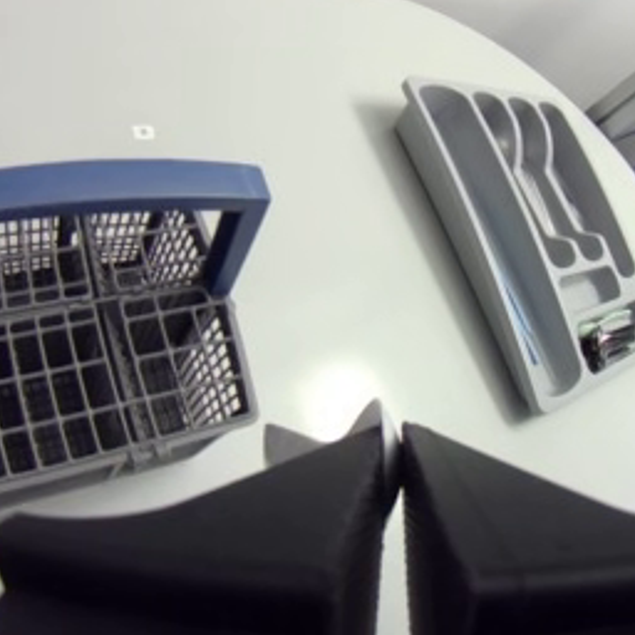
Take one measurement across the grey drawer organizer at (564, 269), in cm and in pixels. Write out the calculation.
Actual span ≈ 35.9 cm
Edge pixels: (465, 86), (602, 378)
Span in pixels = sqrt((602 - 465)^2 + (378 - 86)^2) = 323 px
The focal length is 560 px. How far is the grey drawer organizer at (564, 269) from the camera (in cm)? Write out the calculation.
Distance = focal length * actual span / span in pixels = 560 * 35.9 / 323 = 62.2 cm
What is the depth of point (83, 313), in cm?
22.9
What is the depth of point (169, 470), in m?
0.329
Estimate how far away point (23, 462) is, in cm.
19.0
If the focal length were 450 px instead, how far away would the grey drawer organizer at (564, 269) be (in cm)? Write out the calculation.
Distance = focal length * actual span / span in pixels = 450 * 35.9 / 323 = 50.0 cm
